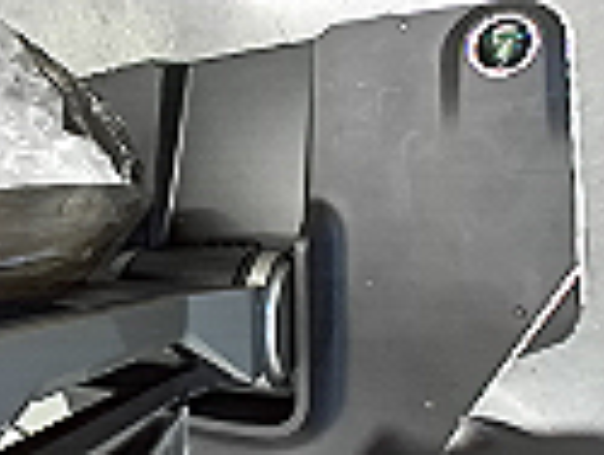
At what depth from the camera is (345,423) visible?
395mm

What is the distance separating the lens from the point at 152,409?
0.27m

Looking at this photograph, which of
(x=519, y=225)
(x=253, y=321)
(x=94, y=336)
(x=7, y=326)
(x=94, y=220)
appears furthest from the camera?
(x=519, y=225)

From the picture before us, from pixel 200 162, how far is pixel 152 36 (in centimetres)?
43.8

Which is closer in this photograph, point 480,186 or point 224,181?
point 480,186

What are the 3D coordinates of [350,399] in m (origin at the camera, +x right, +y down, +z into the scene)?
(0.043, 0.154, 0.396)

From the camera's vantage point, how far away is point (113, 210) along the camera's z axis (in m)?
0.31

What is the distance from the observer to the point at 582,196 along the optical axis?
37.1 centimetres

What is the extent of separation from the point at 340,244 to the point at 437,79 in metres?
0.18

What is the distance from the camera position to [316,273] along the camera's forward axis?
41.1cm

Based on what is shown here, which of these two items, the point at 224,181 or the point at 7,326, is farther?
the point at 224,181

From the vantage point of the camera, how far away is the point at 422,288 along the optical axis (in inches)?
15.61

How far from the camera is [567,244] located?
372 millimetres

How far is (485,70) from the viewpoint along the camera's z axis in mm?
398

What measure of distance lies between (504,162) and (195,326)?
0.29m

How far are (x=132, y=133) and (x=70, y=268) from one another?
10.37 inches

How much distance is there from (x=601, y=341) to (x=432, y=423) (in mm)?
377

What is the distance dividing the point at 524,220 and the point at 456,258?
62mm

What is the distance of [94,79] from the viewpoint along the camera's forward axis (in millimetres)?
550

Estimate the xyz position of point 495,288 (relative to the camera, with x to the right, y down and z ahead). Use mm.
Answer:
(162, 51, 383)

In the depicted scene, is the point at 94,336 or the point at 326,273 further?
the point at 326,273

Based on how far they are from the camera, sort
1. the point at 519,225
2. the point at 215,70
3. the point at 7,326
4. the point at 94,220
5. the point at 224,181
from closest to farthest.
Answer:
the point at 7,326 < the point at 94,220 < the point at 519,225 < the point at 224,181 < the point at 215,70

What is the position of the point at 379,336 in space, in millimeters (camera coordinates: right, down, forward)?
(68, 98, 398)
